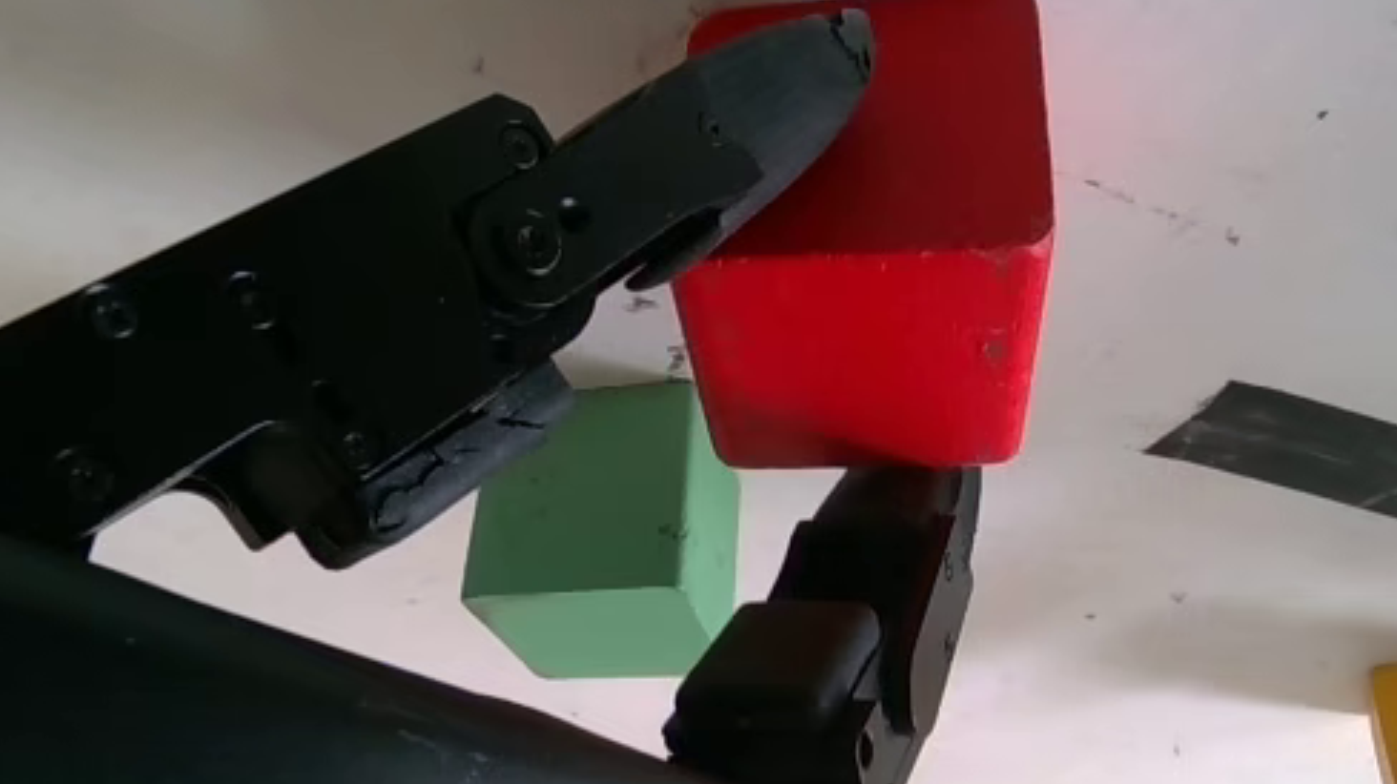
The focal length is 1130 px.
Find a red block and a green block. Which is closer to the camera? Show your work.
Red block: pixel (865, 321), depth ≈ 14.0 cm
Green block: pixel (602, 536), depth ≈ 22.0 cm
Compare the depths: 14.0 < 22.0
Closer to the camera: red block
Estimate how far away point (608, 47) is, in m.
0.165
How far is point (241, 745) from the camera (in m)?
0.059
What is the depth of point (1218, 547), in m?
0.280
